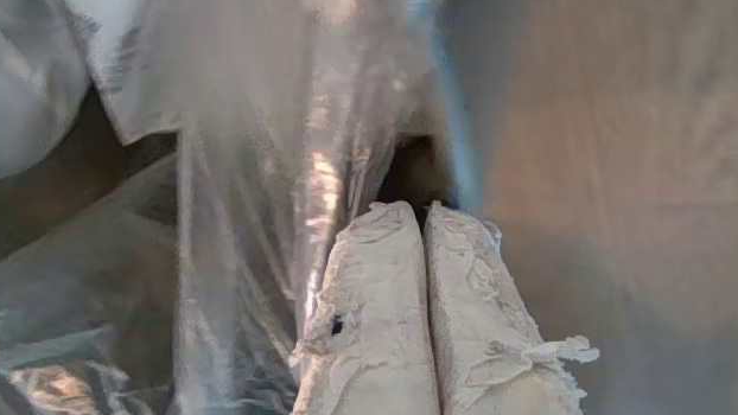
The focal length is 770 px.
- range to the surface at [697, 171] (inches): 17
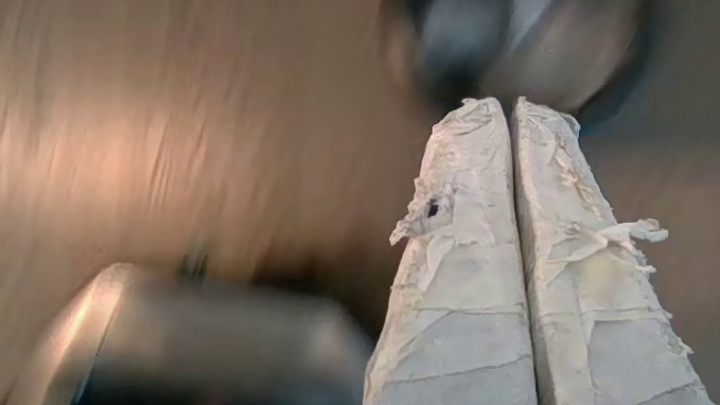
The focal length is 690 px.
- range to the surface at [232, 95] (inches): 36
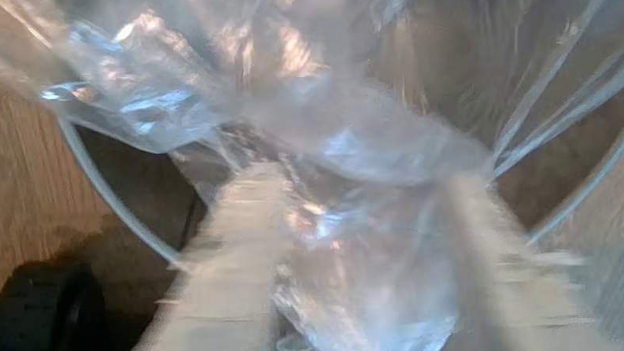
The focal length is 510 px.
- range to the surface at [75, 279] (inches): 20
